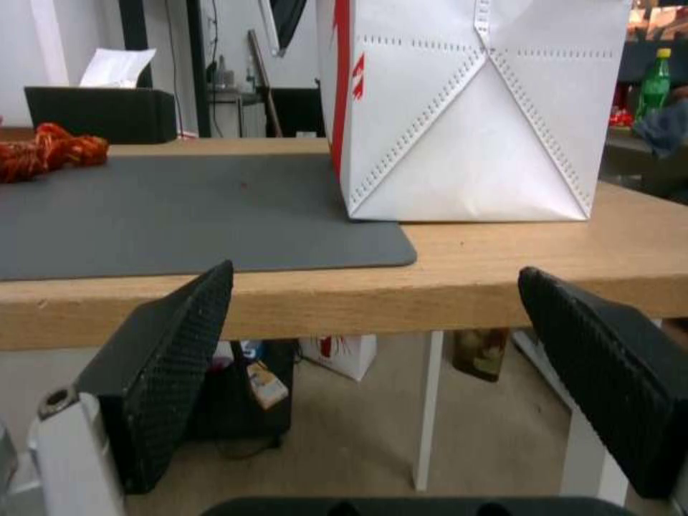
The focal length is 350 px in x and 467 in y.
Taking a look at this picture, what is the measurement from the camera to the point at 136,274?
0.195 meters

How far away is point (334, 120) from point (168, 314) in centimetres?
24.7

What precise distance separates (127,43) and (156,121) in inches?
12.23

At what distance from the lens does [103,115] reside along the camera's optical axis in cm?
65.5

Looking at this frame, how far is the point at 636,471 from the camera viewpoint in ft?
0.244

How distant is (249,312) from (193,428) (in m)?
1.105

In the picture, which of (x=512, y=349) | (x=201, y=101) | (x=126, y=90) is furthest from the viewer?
(x=512, y=349)

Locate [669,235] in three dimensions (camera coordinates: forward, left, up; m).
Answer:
(0.264, -0.248, 0.013)

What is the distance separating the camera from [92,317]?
17.7 cm

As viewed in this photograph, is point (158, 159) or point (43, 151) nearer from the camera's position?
point (43, 151)

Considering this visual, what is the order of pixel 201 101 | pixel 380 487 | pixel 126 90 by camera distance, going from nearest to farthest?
1. pixel 126 90
2. pixel 380 487
3. pixel 201 101

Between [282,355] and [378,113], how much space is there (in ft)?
4.226

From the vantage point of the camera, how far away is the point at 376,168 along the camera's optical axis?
0.837 feet

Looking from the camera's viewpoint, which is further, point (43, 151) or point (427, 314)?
point (43, 151)

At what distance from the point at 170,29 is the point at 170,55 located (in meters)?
0.059

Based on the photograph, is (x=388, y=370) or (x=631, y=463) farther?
(x=388, y=370)

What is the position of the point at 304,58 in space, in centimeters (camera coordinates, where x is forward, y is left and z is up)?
(252.2, 30.1, 109.3)

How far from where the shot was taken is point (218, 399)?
122.4cm

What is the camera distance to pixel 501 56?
0.249 metres

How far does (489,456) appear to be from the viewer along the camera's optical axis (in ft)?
3.722

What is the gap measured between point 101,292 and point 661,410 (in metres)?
0.220

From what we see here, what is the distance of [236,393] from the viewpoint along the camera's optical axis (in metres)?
1.249

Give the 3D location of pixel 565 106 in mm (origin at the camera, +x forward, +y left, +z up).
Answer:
(261, -166, 86)
